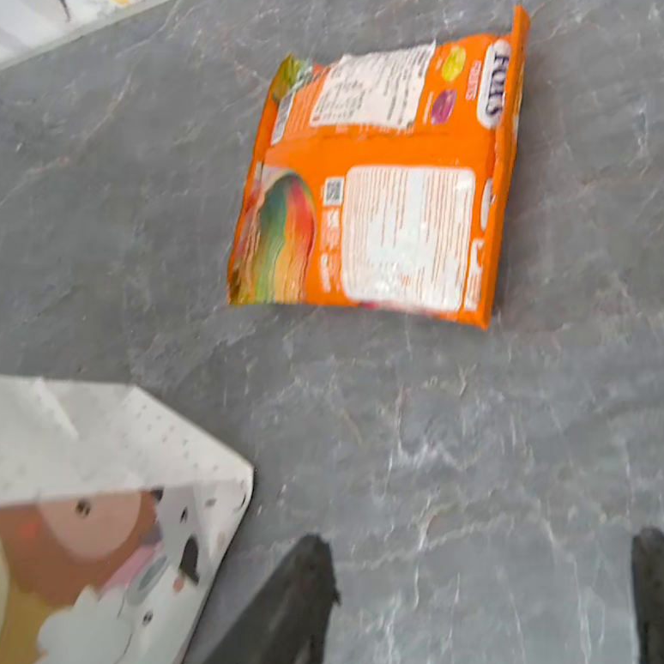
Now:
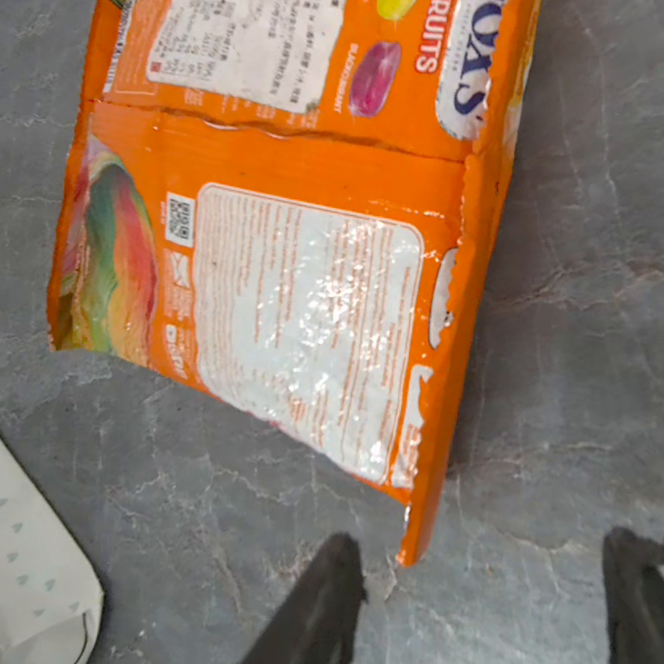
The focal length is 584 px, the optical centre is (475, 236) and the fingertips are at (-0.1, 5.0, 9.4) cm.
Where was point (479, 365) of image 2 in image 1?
[506, 248]
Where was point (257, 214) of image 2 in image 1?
[383, 176]
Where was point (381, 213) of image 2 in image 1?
[452, 165]
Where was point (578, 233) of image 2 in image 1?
[554, 173]
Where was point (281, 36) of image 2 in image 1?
[391, 94]
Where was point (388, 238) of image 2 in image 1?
[456, 177]
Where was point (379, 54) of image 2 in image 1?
[445, 95]
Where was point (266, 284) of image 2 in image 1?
[388, 212]
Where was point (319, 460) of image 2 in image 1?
[413, 327]
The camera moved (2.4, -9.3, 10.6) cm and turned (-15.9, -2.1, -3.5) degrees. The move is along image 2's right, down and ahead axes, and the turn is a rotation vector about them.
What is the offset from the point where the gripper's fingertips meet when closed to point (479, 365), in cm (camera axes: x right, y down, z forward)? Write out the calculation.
Match in image 1: (506, 248)
Lens distortion: small
With the camera's turn undone = (506, 248) rotated by (15.9, 2.1, 3.5) degrees = (533, 85)
Parallax in y = 85 − 365 = -280 px
Pixels from centre = 85 − 236 = -151 px
Depth = (focal length × move down − pixels from centre × move ahead) / parallax = (584 × (-9.3) − (-151) × 10.6) / (-280) = (-5431.2 − (-1600.6)) / (-280) = -3830.6 / (-280) = 13.7 cm
Right of the camera ≈ 0.1 cm
Down from the camera ≈ 2.8 cm
Offset = (right, down, depth) − fingertips = (0.1, 2.8, 13.7) − (-0.1, 5.0, 9.4) = (0.2, -2.2, 4.3) cm
Is that point where the fingertips would close? no
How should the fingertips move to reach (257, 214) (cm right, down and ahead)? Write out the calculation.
Match in image 1: (383, 176)
Lens distortion: small
With the camera's turn undone = (383, 176) rotated by (15.9, 2.1, 3.5) degrees = (408, -2)
Parallax in y = -2 − 214 = -216 px
Pixels from centre = -2 − 236 = -238 px
Depth = (focal length × move down − pixels from centre × move ahead) / parallax = (584 × (-9.3) − (-238) × 10.6) / (-216) = (-5431.2 − (-2522.8)) / (-216) = -2908.4 / (-216) = 13.5 cm
Right of the camera = (x − centre x) × depth / focal length = (257 − 475) × 13.5 / 584 = -5.0 cm
Down from the camera = (y − centre y) × depth / focal length = (214 − 236) × 13.5 / 584 = -0.5 cm
Offset = (right, down, depth) − fingertips = (-5.0, -0.5, 13.5) − (-0.1, 5.0, 9.4) = (-4.9, -5.5, 4.1) cm
Is that point where the fingertips would close? no
